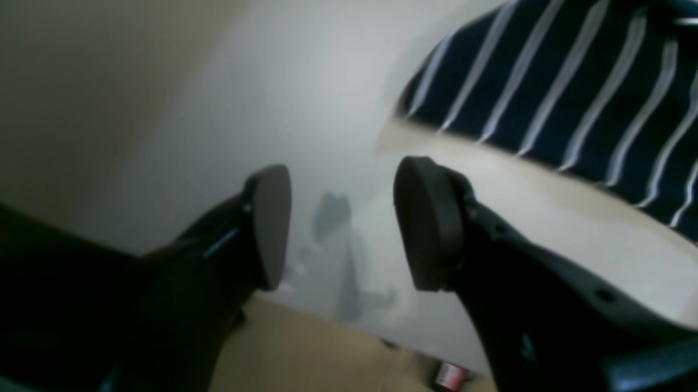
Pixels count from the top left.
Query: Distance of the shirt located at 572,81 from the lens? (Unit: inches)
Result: 7.6 in
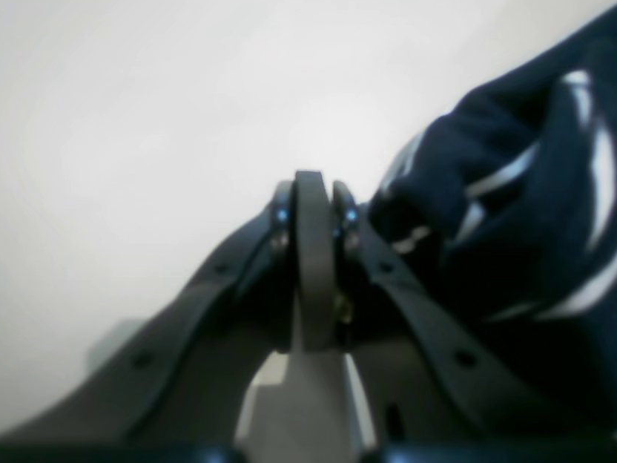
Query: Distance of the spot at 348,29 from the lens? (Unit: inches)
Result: 4.9 in
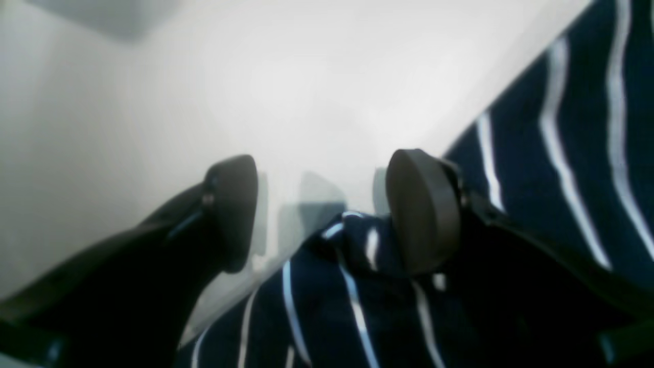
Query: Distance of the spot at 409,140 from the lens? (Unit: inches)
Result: 5.0 in
